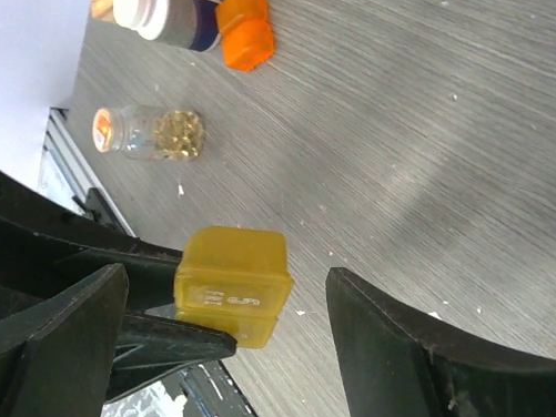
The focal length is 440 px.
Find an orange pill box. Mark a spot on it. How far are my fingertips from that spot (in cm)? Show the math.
Where the fingertips would meet: at (225, 275), depth ~ 14.9 cm
Orange pill box: at (248, 28), depth ~ 34.1 cm
Forward = object depth - fingertip depth = 34.1 - 14.9 = 19.2 cm
Right of the fingertips ~ 1.5 cm
Down from the fingertips ~ -17.1 cm
Straight-line distance = sqrt(forward**2 + right**2 + down**2) = sqrt(19.2**2 + 1.5**2 + (-17.1)**2) = 25.8 cm
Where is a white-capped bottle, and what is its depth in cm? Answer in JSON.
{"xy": [165, 10], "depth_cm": 35.0}
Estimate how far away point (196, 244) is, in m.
0.158
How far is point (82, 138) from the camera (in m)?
0.647
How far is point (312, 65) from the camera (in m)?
0.320
